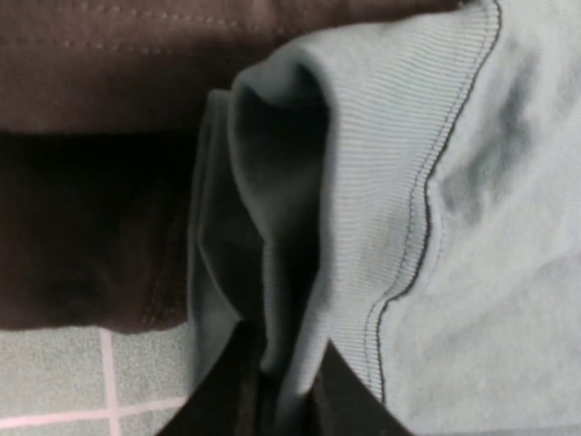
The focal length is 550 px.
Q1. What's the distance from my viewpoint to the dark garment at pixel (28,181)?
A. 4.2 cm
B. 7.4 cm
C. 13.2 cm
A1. C

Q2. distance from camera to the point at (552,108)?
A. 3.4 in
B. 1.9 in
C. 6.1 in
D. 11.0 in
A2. C

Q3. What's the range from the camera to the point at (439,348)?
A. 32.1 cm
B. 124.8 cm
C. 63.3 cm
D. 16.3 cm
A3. D

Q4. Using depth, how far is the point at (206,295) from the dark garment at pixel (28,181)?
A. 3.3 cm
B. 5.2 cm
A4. B

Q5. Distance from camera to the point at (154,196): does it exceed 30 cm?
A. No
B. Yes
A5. A

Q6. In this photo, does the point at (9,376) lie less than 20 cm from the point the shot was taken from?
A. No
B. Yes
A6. B

